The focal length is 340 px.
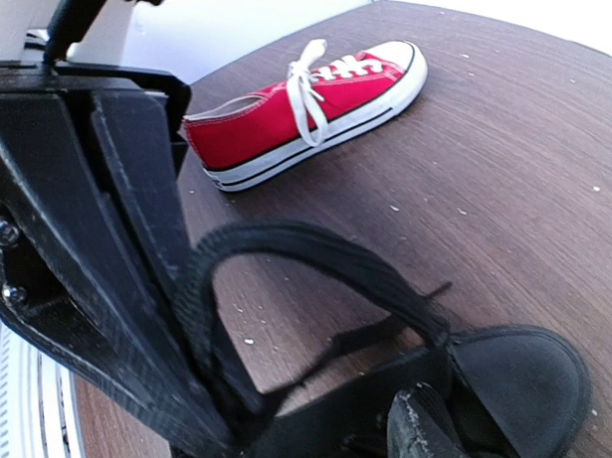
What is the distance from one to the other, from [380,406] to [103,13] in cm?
16.1

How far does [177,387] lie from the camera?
0.048 meters

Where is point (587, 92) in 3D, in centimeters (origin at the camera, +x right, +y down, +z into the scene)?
(29.8, -14.5, 25.0)

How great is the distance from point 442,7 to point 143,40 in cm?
55.4

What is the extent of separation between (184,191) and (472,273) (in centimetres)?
26.8

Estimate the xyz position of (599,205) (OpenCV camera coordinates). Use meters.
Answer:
(0.206, -0.017, 0.174)

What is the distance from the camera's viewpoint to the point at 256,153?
0.270 metres

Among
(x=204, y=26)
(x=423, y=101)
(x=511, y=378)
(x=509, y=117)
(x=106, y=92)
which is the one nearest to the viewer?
(x=106, y=92)

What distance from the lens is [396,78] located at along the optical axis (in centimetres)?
28.3

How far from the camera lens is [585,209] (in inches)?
6.97

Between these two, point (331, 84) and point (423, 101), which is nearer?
point (331, 84)

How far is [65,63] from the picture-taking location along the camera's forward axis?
0.229 feet

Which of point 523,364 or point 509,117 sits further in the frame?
point 509,117

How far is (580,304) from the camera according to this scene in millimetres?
143

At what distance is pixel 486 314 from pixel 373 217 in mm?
102

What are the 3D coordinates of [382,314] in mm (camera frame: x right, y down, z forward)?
(43, 48, 184)

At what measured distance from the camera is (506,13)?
420mm

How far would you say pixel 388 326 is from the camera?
17.8 cm

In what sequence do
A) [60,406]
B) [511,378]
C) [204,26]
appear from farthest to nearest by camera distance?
[204,26], [60,406], [511,378]

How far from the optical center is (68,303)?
0.071 m

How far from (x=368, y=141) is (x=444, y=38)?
26.7cm

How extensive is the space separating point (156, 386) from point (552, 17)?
0.611 metres
